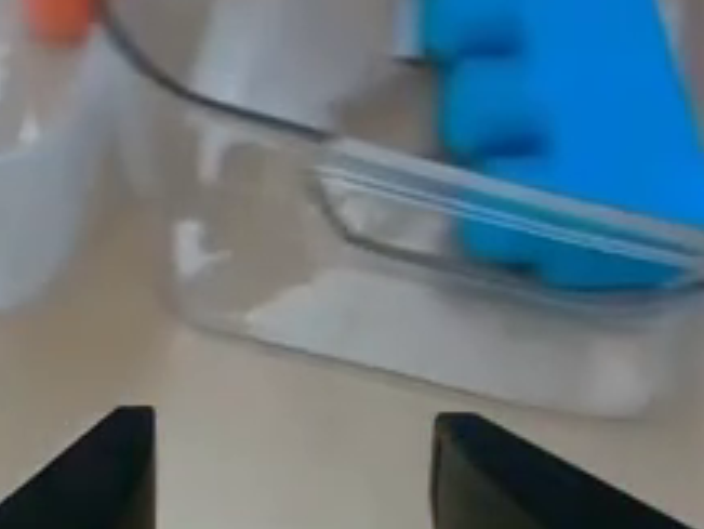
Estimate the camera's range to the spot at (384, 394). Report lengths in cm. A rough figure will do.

27 cm

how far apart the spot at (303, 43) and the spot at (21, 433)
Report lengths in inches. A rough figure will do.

6 in

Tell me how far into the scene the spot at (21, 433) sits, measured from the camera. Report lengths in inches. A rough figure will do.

10 in

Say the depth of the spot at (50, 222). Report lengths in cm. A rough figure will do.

24 cm

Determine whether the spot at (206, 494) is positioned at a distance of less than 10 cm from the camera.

no

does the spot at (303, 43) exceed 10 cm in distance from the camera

yes

